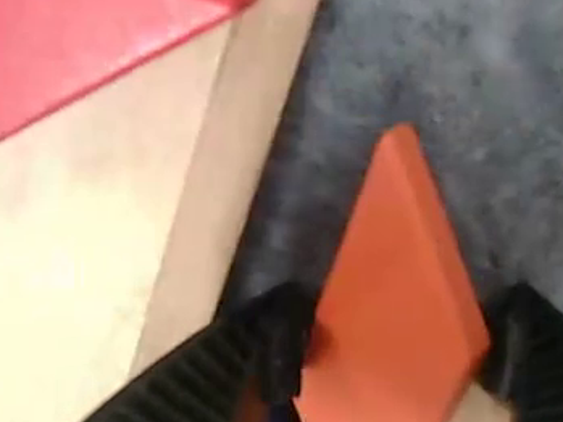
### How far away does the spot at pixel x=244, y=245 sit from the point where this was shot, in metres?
0.117m

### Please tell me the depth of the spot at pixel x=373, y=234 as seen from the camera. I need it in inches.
4.1in

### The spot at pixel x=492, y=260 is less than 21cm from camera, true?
yes

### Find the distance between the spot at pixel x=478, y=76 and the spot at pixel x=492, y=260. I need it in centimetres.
3.0cm

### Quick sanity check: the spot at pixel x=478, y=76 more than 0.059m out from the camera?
yes

